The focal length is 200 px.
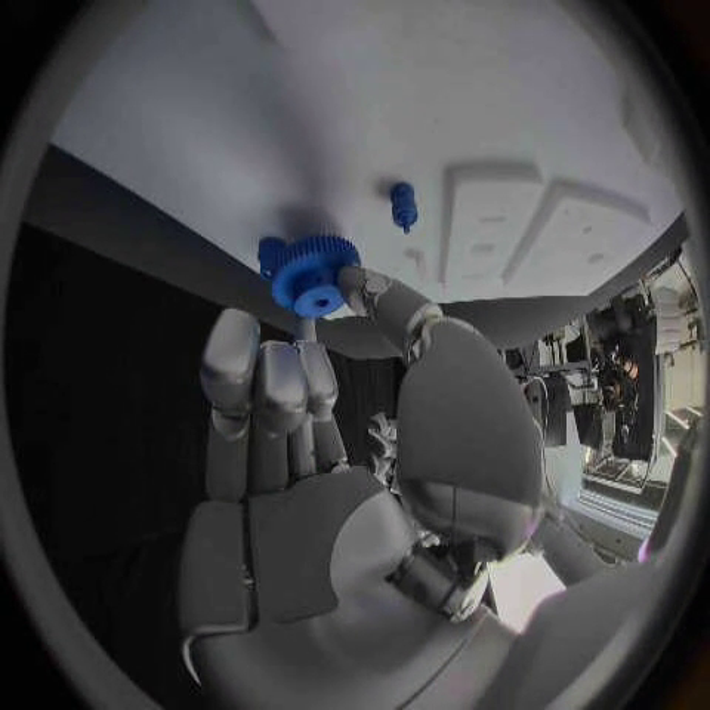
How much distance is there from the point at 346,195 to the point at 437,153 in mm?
51

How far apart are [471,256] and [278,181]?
138mm

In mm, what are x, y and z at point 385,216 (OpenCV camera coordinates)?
(22, -68, 112)

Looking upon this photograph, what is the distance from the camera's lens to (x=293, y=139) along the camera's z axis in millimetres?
66

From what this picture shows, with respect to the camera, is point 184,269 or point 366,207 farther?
point 184,269

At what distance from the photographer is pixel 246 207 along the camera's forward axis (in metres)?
0.100

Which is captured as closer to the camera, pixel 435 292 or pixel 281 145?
pixel 281 145

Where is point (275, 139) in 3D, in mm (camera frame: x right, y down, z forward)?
(-33, -76, 65)

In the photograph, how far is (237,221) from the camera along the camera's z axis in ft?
0.357

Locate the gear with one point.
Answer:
[311,272]

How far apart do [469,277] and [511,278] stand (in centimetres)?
4.1

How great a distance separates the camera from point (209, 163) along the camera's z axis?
68mm

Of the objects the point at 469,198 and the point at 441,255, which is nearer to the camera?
the point at 469,198

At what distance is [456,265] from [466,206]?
0.199 feet

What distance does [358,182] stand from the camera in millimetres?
90

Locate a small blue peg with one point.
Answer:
(403, 204)

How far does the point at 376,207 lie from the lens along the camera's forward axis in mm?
105

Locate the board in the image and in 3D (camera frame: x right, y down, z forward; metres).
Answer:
(494,201), at (0.080, -0.067, 0.080)

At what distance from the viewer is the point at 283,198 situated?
9.8 cm

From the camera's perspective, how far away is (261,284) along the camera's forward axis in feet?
0.678
